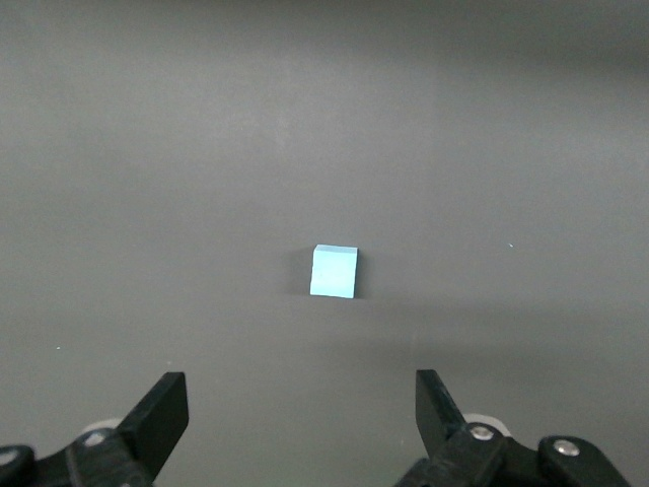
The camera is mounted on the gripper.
Depth reading at the spot at (516,96) in cm? Answer in JSON.

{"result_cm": 53.3}

what is distance of the blue block @ (333,272) to the camera
Answer in cm. Answer in JSON.

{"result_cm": 51.6}

What depth does the camera see the spot at (197,68) at in cm? Answer in JSON.

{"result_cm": 55.7}

Give the 3D distance separating the blue block @ (333,272) and the spot at (528,345). Answer in cm. Answer in JSON.

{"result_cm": 31.6}

Tell me how far into the scene the spot at (528,345) sits, measured from the camera. Answer in cm. Answer in JSON.

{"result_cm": 57.6}

